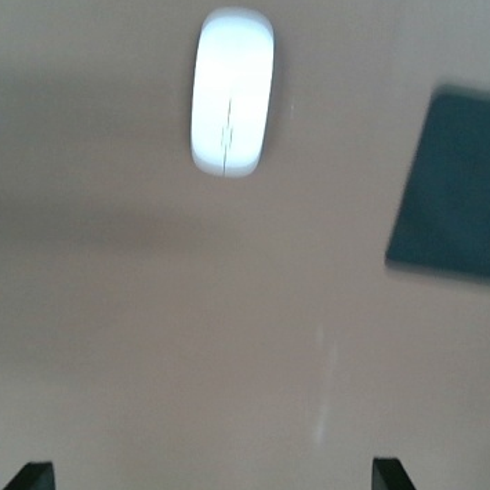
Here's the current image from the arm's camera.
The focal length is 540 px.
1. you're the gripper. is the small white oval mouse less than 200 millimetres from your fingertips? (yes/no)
No.
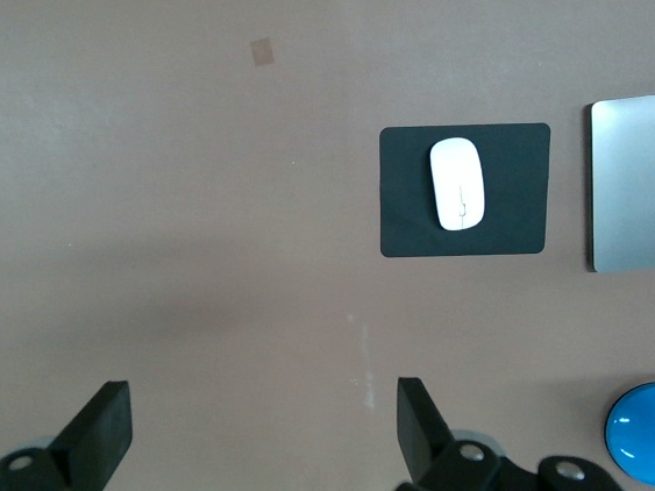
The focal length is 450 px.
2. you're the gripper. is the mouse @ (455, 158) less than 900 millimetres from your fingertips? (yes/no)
Yes.
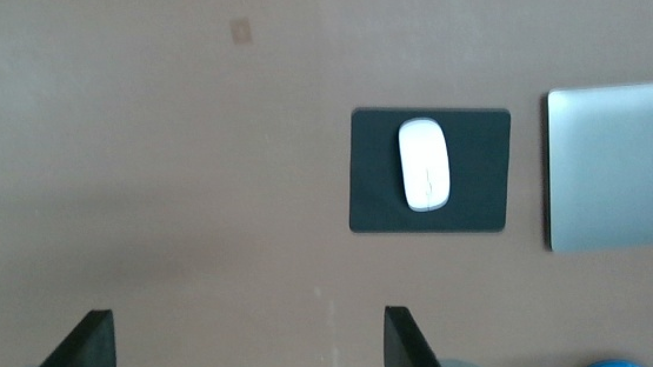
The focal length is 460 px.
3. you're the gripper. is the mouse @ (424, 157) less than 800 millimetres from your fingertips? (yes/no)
Yes.
